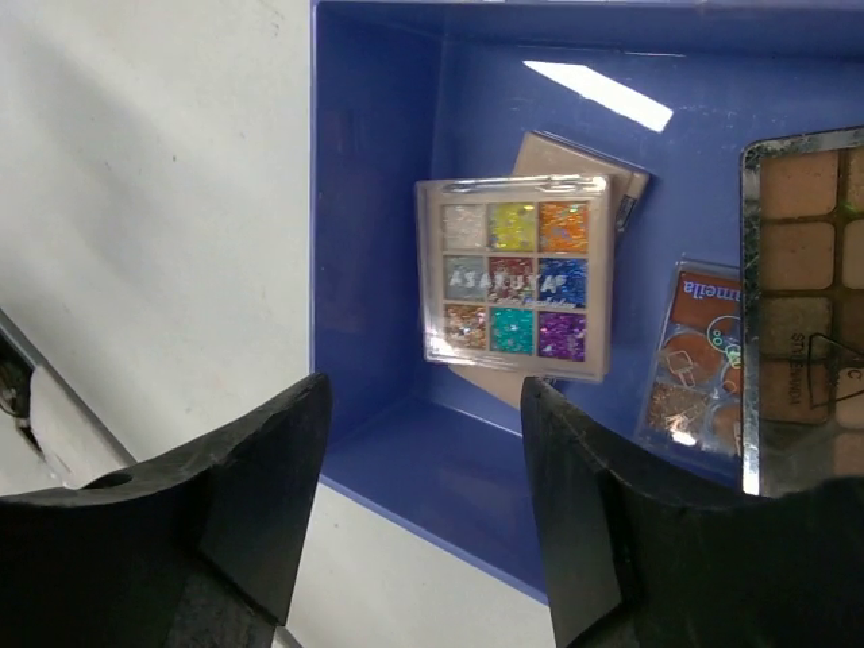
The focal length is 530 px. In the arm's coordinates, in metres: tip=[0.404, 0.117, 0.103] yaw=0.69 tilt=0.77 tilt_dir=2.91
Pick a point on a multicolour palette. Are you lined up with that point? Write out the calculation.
Multicolour palette: at (517, 277)
Going straight down, the gripper lands at: (513, 330)
Gap right in the image ≈ 0.000 m
Gap up in the image ≈ 0.021 m
Image right, in the arm's axes = (cos(yaw), sin(yaw)) = (cos(0.69), sin(0.69)) = (0.771, 0.637)
Image up, in the arm's axes = (-sin(yaw), cos(yaw)) = (-0.637, 0.771)
Move = gap right · image right + gap up · image up = 0.000 · (0.771, 0.637) + 0.021 · (-0.637, 0.771) = (-0.013, 0.016) m
Goal = tip + move = (0.404, 0.117) + (-0.013, 0.016) = (0.391, 0.133) m
Distance to move = √((-0.013)² + 0.016²) = 0.021 m
Lined up (within 0.02 m)? 0.021 ≥ 0.02, so no
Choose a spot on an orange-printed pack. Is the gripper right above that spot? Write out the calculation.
Orange-printed pack: at (694, 344)
Going straight down, the gripper lands at: (513, 330)
Gap right in the image ≈ 0.062 m
Gap up in the image ≈ 0.002 m
Image right, in the arm's axes = (cos(yaw), sin(yaw)) = (cos(0.69), sin(0.69)) = (0.771, 0.637)
Image up, in the arm's axes = (-sin(yaw), cos(yaw)) = (-0.637, 0.771)
Move = gap right · image right + gap up · image up = 0.062 · (0.771, 0.637) + 0.002 · (-0.637, 0.771) = (0.047, 0.041) m
Goal = tip + move = (0.404, 0.117) + (0.047, 0.041) = (0.451, 0.158) m
Distance to move = √(0.047² + 0.041²) = 0.062 m
Lined up (within 0.02 m)? 0.062 ≥ 0.02, so no
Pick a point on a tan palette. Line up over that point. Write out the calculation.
Tan palette: at (574, 162)
Going straight down, the gripper lands at: (513, 330)
Gap right in the image ≈ 0.017 m
Gap up in the image ≈ 0.061 m
Image right, in the arm's axes = (cos(yaw), sin(yaw)) = (cos(0.69), sin(0.69)) = (0.771, 0.637)
Image up, in the arm's axes = (-sin(yaw), cos(yaw)) = (-0.637, 0.771)
Move = gap right · image right + gap up · image up = 0.017 · (0.771, 0.637) + 0.061 · (-0.637, 0.771) = (-0.026, 0.058) m
Goal = tip + move = (0.404, 0.117) + (-0.026, 0.058) = (0.378, 0.175) m
Distance to move = √((-0.026)² + 0.058²) = 0.064 m
Already lined up (within 0.02 m)? 0.064 ≥ 0.02, so no
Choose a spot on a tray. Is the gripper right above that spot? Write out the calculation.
Tray: at (366, 203)
Going straight down, the gripper lands at: (513, 330)
Gap right in the image ≈ -0.048 m
Gap up in the image ≈ 0.047 m
Image right, in the arm's axes = (cos(yaw), sin(yaw)) = (cos(0.69), sin(0.69)) = (0.771, 0.637)
Image up, in the arm's axes = (-sin(yaw), cos(yaw)) = (-0.637, 0.771)
Move = gap right · image right + gap up · image up = -0.048 · (0.771, 0.637) + 0.047 · (-0.637, 0.771) = (-0.067, 0.006) m
Goal = tip + move = (0.404, 0.117) + (-0.067, 0.006) = (0.337, 0.123) m
Distance to move = √((-0.067)² + 0.006²) = 0.067 m
Lined up (within 0.02 m)? 0.067 ≥ 0.02, so no
